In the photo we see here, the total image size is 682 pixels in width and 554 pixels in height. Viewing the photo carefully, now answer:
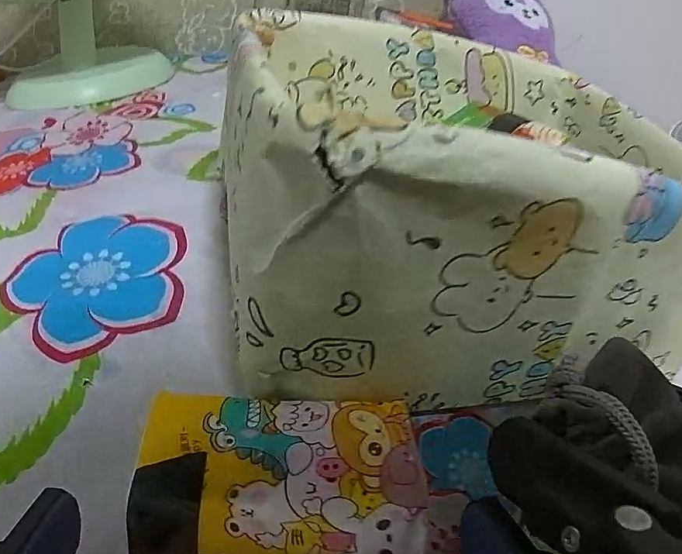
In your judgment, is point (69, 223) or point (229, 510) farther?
point (69, 223)

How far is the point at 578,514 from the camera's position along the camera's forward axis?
0.229ft

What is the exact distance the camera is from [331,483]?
10.7 centimetres

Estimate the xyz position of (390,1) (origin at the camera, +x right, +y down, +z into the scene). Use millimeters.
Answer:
(75, -351, 533)

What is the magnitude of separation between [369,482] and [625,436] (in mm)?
63

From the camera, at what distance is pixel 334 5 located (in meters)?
0.40

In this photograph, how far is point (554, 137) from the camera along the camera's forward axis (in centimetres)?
17.9

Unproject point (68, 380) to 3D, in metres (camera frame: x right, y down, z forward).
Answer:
(-0.093, 0.034, 0.142)

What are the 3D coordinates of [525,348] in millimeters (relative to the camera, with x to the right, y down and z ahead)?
(56, 19, 135)

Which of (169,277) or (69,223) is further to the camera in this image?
(69,223)

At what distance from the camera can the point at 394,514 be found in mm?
103

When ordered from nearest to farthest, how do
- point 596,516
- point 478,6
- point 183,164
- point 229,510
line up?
point 596,516
point 229,510
point 183,164
point 478,6

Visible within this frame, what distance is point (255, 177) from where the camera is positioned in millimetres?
95

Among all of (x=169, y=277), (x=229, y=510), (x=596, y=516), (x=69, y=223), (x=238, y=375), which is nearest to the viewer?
(x=596, y=516)

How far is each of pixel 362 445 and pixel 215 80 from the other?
406 millimetres

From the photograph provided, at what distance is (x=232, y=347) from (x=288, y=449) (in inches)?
2.55

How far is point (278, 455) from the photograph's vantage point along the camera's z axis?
0.11 m

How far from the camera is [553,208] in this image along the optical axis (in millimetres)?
98

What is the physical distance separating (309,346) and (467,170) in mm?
55

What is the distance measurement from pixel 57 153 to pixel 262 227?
0.26m

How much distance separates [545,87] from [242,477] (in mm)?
254

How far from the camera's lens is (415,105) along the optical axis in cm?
23.4

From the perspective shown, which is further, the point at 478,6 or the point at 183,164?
the point at 478,6
